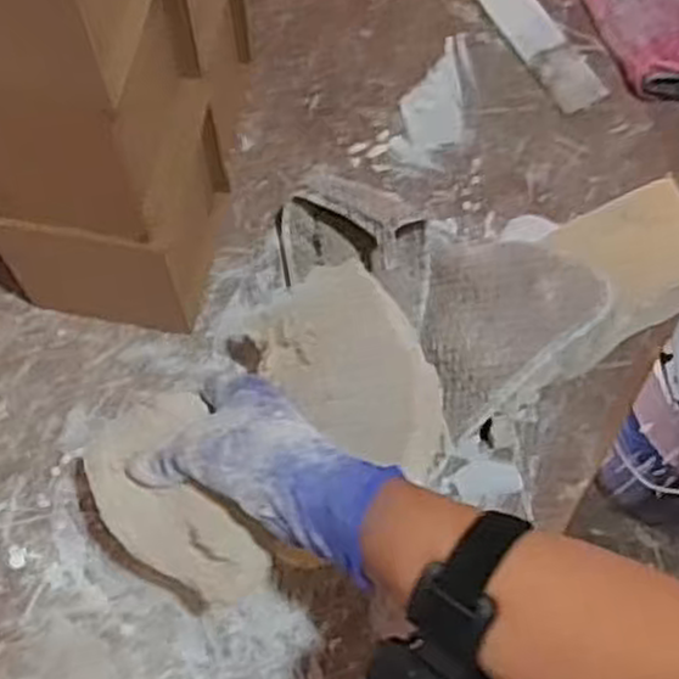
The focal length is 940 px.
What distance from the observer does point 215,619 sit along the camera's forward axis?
0.552m

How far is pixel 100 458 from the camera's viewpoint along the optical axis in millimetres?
493

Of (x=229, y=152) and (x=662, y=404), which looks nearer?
(x=229, y=152)

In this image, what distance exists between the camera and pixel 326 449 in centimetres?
42.7

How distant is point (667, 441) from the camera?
107.8cm

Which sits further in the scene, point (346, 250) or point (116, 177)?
point (346, 250)

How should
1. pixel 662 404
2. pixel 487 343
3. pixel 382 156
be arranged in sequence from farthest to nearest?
pixel 662 404 → pixel 382 156 → pixel 487 343

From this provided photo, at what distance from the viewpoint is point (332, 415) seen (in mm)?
522

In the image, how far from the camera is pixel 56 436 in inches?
23.74

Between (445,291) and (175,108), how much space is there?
0.195m

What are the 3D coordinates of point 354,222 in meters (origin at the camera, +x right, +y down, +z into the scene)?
(0.009, -0.071, 0.601)

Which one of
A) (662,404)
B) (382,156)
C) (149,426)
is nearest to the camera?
(149,426)

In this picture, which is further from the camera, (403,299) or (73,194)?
(403,299)

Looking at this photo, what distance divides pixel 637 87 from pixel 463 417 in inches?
11.42

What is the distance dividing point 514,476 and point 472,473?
0.085 ft

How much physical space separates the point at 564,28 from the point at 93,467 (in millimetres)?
479

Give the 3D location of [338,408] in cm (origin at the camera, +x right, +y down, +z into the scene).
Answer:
(0.0, 3.9, 52.2)

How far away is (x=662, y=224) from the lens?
2.014 feet

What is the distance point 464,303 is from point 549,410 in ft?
0.296

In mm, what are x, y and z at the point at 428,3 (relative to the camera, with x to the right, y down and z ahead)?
(67, -248, 743)

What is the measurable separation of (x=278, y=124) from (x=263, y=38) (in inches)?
2.92

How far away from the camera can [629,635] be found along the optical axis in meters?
0.337

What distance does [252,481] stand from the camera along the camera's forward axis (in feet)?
1.384
